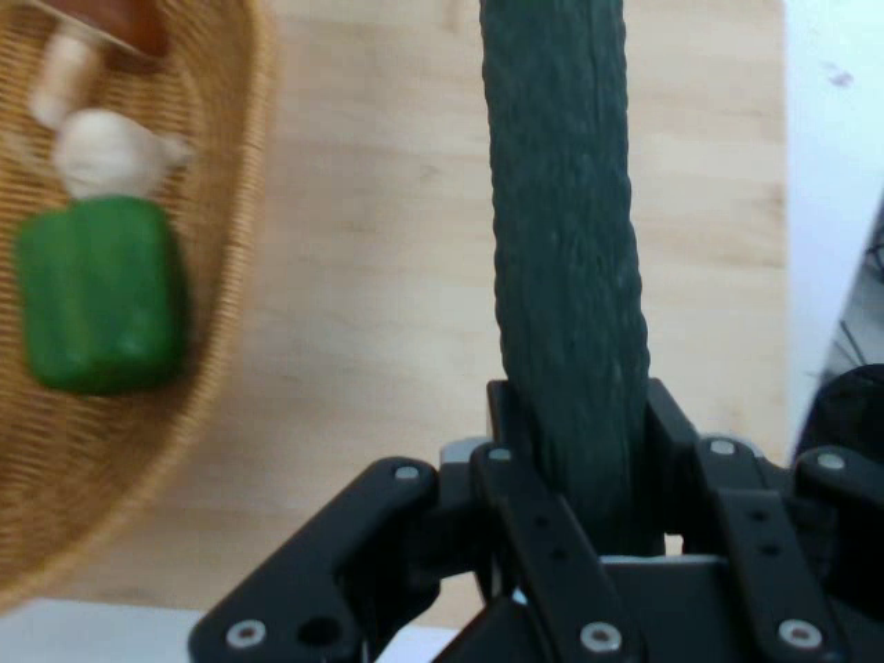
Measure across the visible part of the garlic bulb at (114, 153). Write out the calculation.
Real span: about 6.0 cm
Endpoints: (54, 153), (184, 155)
Span in the image = sqrt((184 - 54)^2 + (155 - 153)^2) = 130 px
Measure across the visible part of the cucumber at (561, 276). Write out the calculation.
Real span: about 3.0 cm
Endpoints: (494, 282), (639, 271)
Span in the image = sqrt((639 - 494)^2 + (282 - 271)^2) = 145 px
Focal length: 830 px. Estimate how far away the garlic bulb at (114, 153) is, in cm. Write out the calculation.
Depth = focal length * real span / span in the image = 830 * 6.0 / 130 = 38.3 cm
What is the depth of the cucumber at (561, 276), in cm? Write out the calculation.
Depth = focal length * real span / span in the image = 830 * 3.0 / 145 = 17.2 cm
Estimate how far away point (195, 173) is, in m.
0.43
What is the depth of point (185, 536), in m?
0.39
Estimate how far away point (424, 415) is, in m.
0.41
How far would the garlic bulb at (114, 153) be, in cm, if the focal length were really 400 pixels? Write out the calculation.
Depth = focal length * real span / span in the image = 400 * 6.0 / 130 = 18.5 cm
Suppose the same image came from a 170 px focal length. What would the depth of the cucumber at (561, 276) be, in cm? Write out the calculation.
Depth = focal length * real span / span in the image = 170 * 3.0 / 145 = 3.5 cm
